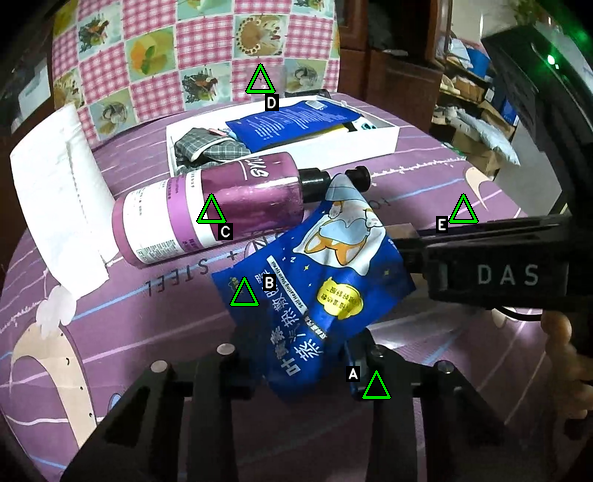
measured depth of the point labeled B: 13.3 cm
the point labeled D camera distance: 32.4 cm
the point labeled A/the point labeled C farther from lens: the point labeled C
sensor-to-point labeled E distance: 20.4 cm
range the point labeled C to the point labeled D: 34.7 cm
